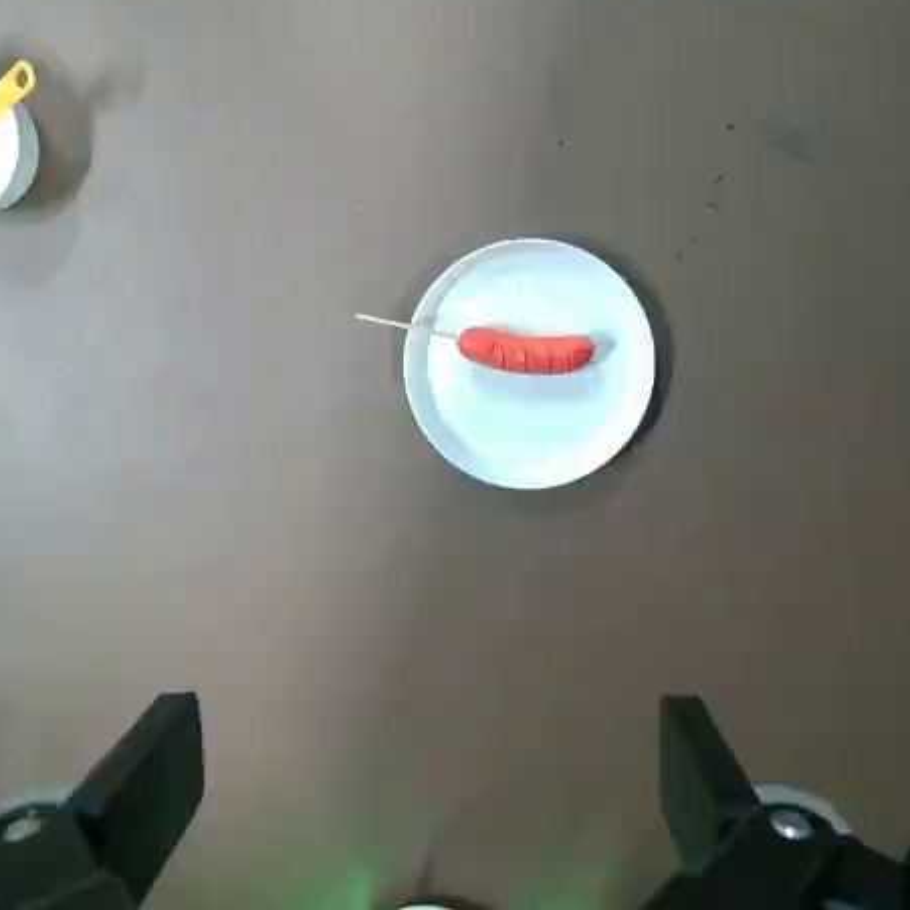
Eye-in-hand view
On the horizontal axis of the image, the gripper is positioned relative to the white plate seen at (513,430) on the left.
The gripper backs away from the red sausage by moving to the left.
